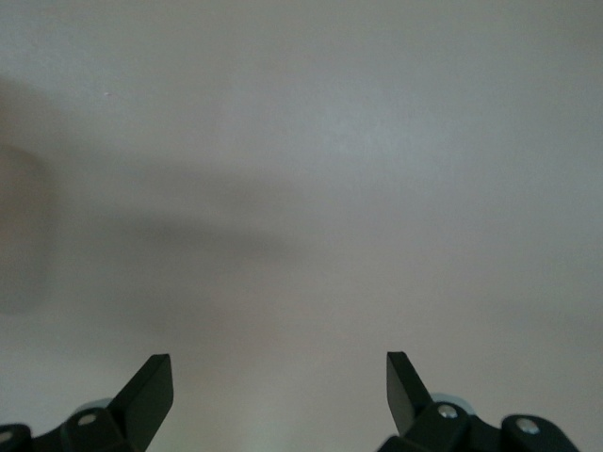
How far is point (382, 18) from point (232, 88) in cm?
21.2

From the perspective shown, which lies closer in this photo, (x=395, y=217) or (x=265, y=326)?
(x=395, y=217)

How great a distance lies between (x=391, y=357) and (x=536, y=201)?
0.48 metres

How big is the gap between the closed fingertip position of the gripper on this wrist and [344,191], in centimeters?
36.9

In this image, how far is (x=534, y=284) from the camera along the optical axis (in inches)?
21.28

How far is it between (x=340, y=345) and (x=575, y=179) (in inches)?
16.24

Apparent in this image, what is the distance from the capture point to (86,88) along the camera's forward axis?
47.7 cm

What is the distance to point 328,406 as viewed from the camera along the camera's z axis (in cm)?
58.4

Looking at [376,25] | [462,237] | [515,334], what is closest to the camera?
[376,25]

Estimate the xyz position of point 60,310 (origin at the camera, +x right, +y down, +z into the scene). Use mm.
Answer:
(-367, 125, 545)

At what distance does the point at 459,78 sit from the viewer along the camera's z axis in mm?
478

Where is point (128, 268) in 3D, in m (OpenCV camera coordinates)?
(-0.257, 0.061, 0.532)

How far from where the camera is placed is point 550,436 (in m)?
0.09

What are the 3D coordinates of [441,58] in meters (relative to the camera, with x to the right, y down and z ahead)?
(0.179, -0.220, 0.472)

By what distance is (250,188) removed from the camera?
1.665 feet

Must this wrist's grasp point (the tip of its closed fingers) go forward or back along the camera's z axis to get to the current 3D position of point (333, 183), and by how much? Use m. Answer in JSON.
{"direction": "forward", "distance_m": 0.343}

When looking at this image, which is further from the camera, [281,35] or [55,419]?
[55,419]

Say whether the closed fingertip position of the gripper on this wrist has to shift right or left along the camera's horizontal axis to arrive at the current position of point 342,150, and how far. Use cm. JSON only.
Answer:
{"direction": "right", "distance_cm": 6.3}

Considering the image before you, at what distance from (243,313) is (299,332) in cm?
9.0

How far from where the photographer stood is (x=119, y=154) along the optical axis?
1.626 ft

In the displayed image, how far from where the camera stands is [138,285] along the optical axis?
53.7cm

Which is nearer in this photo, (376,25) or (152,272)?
(376,25)

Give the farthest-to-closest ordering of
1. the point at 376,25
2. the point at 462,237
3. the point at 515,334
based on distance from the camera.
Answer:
the point at 515,334, the point at 462,237, the point at 376,25

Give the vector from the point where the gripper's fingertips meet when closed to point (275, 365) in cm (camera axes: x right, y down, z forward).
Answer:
(-3.3, 15.6, 40.4)

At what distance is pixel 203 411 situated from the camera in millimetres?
585

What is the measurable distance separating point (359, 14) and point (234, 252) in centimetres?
35.8

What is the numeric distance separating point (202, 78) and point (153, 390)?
0.44 m
